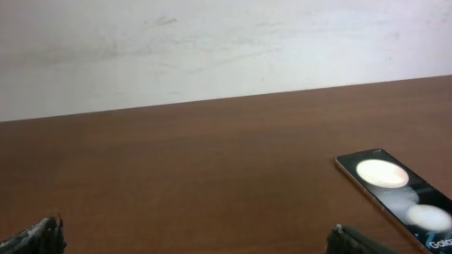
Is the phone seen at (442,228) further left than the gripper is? No.
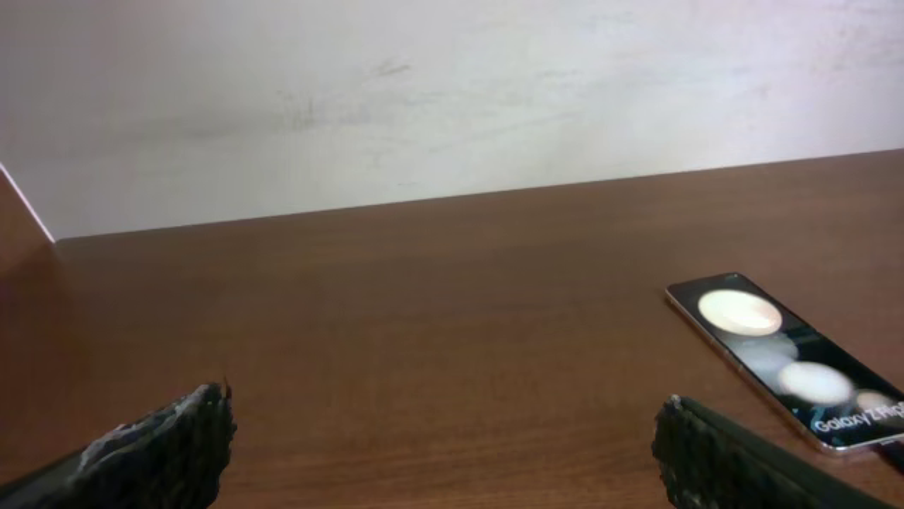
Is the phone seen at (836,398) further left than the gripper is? No.
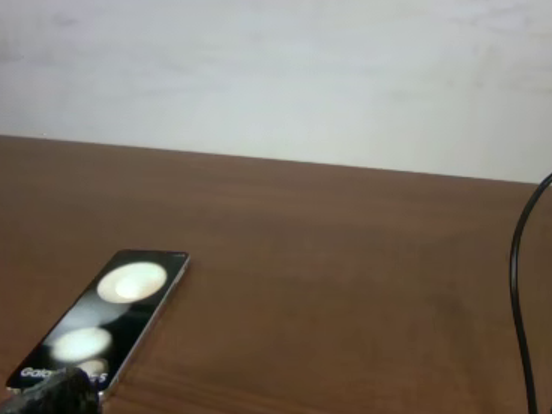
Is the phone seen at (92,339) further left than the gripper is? Yes.
